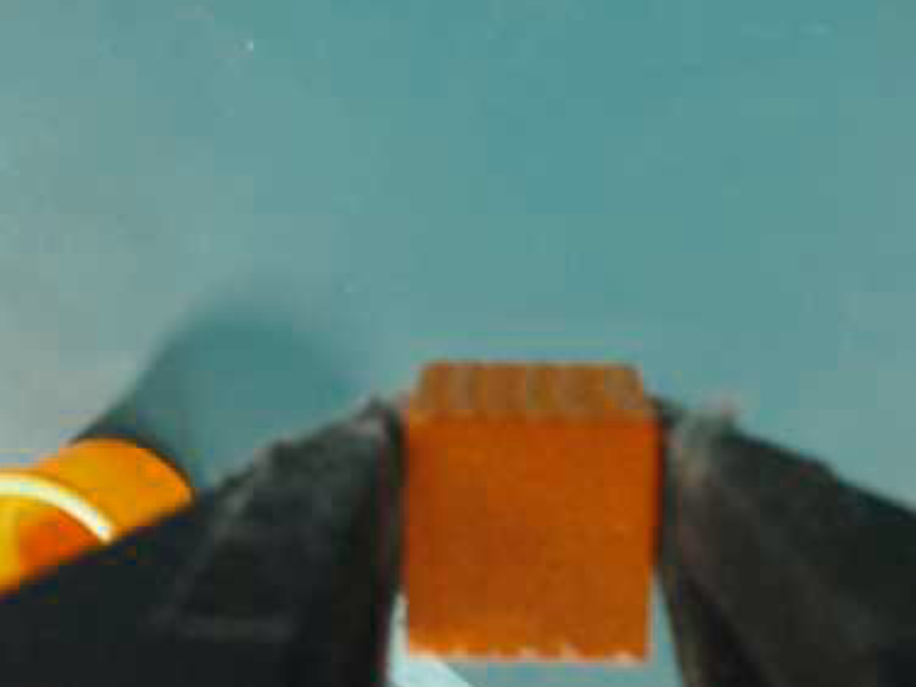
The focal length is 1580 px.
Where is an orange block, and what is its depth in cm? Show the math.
Pixel: (532, 461)
Edges: (528, 657), (533, 367)
Size in pixels = √((533 - 528)² + (657 - 367)²) = 290 px
Physical size ≈ 2.6 cm
Depth = focal length × physical size / size in pixels = 1580 × 2.6 / 290 = 14.2 cm
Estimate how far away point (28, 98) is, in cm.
31.8
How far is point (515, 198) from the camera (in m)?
0.308
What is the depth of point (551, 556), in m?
0.135
